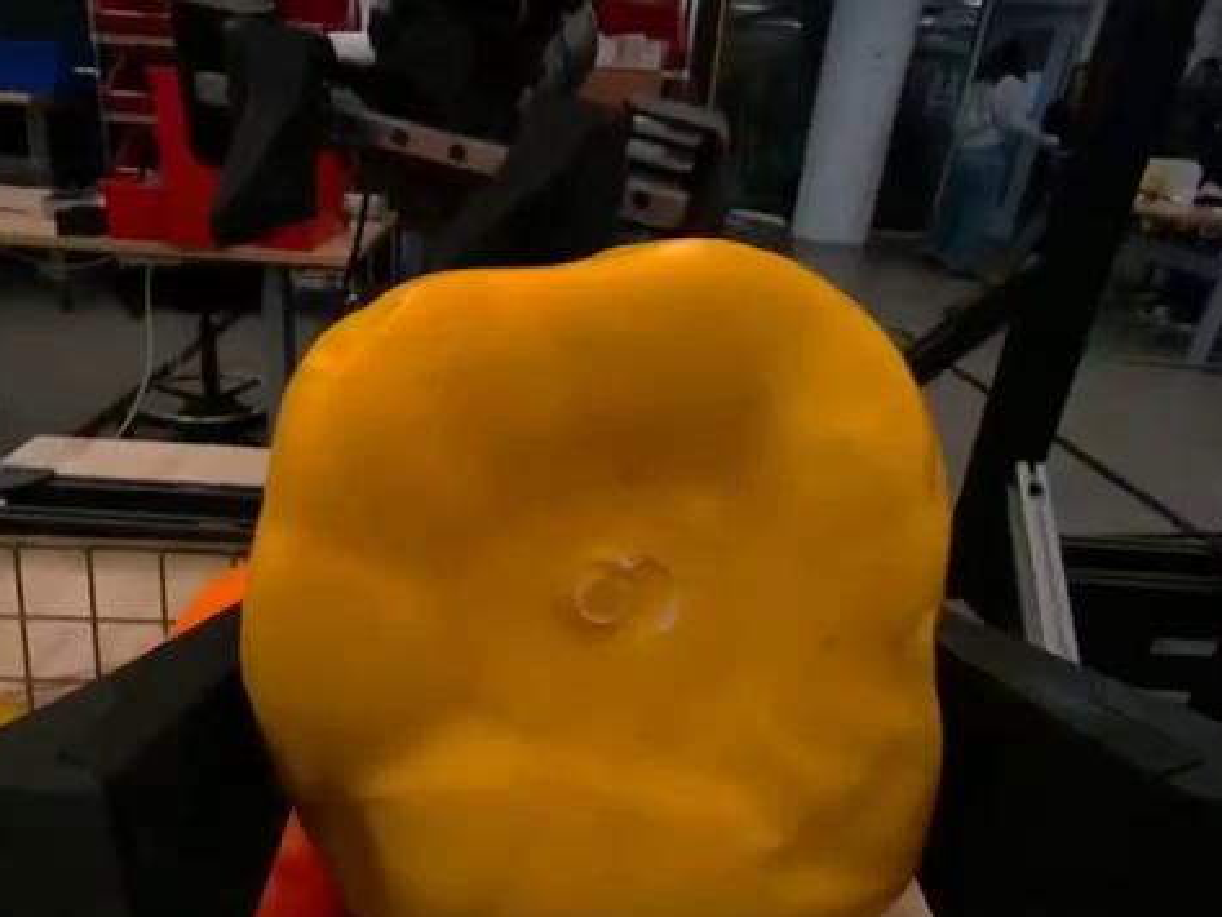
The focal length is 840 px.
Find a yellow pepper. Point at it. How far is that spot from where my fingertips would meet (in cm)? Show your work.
Where the fingertips would meet: at (592, 618), depth ≈ 11.0 cm
Yellow pepper: at (598, 556), depth ≈ 7.7 cm
Ahead = object depth - fingertip depth = 7.7 - 11.0 = -3.3 cm
Right of the fingertips ≈ -0.2 cm
Down from the fingertips ≈ -1.1 cm
Straight-line distance = √(ahead² + right² + down²) = √((-3.3)² + (-0.2)² + (-1.1)²) = 3.5 cm
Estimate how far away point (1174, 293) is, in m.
4.650
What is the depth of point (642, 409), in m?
0.076
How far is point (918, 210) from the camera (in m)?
5.108
